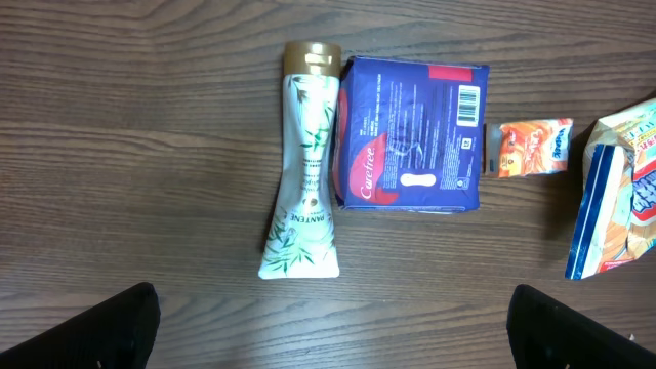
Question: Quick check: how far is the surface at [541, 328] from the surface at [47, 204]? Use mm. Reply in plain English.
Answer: Around 384 millimetres, point to point.

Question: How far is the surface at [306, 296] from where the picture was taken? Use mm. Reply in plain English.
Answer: Close to 341 millimetres.

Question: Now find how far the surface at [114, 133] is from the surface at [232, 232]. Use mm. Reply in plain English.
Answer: That's roughly 139 millimetres.

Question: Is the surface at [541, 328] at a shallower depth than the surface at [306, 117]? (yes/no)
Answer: yes

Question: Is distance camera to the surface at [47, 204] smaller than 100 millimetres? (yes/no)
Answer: no

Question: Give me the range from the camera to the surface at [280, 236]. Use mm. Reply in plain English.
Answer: 292 millimetres, roughly.

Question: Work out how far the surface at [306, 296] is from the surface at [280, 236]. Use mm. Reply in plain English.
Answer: 87 millimetres

